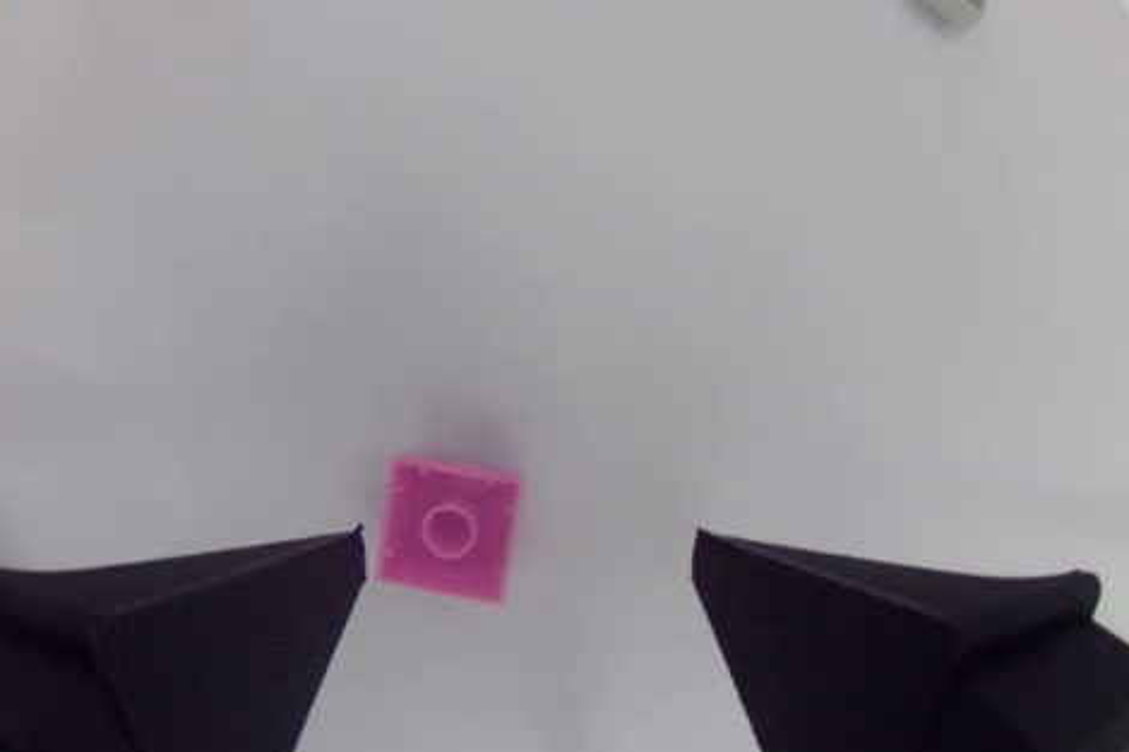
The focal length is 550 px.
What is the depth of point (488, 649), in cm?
14.6
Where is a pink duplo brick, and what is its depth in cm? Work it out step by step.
Location: (452, 503)
Edge pixels: (387, 518), (511, 538)
Span in the image = sqrt((511 - 387)^2 + (538 - 518)^2) = 126 px
Physical span: about 3.0 cm
Distance = focal length * physical span / span in the image = 550 * 3.0 / 126 = 13.1 cm
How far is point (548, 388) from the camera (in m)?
0.148
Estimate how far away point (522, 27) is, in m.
0.152
